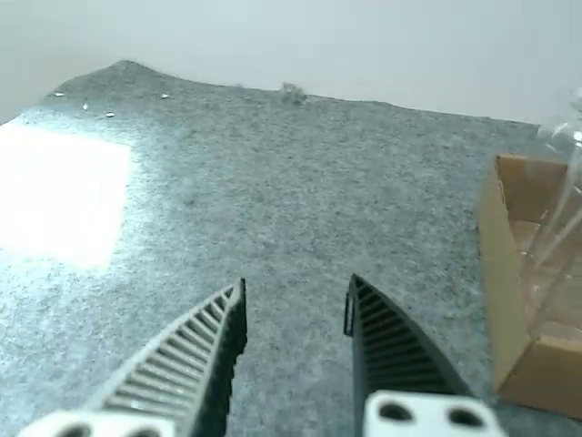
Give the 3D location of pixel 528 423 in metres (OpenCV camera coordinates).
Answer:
(0.119, 0.101, 0.204)

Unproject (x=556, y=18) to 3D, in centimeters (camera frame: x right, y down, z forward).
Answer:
(26.1, -19.8, 39.9)

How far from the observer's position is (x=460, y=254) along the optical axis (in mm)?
288

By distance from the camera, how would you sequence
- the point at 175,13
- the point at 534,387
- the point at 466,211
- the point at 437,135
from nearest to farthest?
1. the point at 534,387
2. the point at 466,211
3. the point at 437,135
4. the point at 175,13

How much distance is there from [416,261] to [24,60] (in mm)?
570

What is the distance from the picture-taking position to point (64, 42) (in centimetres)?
52.5

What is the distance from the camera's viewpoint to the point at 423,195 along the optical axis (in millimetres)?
329

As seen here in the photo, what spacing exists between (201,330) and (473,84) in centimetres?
44.7

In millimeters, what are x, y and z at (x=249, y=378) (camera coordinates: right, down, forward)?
(-21, 84, 220)

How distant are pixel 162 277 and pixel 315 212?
123 mm

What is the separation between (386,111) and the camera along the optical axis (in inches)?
16.52

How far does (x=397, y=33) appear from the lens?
17.18 inches

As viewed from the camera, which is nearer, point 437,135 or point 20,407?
point 20,407

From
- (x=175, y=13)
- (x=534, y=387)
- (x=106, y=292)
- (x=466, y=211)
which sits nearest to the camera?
(x=534, y=387)

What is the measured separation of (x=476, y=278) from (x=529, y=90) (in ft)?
0.91

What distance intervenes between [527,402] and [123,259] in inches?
9.79

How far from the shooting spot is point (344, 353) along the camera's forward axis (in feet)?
0.76

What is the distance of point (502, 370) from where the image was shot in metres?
0.21

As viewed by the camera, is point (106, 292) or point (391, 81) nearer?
point (106, 292)

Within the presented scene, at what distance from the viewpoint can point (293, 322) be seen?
9.53 inches

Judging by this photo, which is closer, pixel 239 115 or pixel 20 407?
pixel 20 407

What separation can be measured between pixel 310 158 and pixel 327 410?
219 mm

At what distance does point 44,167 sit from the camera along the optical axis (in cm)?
34.5
